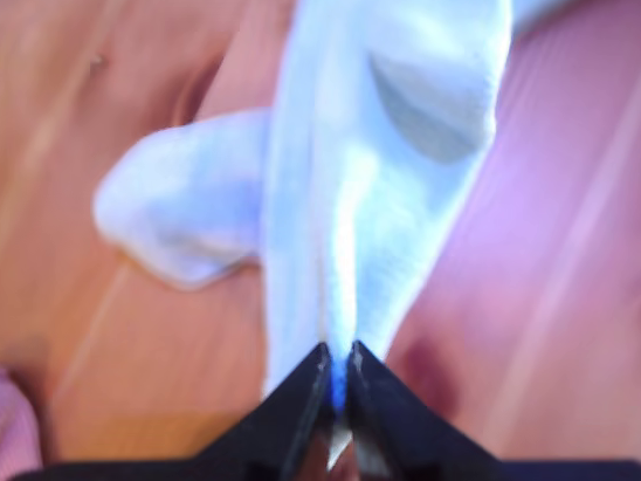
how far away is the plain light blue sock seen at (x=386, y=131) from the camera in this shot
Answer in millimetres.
161 millimetres
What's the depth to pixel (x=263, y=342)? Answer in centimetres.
17.7 centimetres
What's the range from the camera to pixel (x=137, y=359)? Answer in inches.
7.2 inches
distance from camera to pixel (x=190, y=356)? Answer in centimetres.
18.0 centimetres
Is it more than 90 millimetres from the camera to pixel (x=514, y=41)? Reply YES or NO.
YES
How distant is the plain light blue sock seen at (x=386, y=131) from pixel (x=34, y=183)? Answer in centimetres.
13.0 centimetres
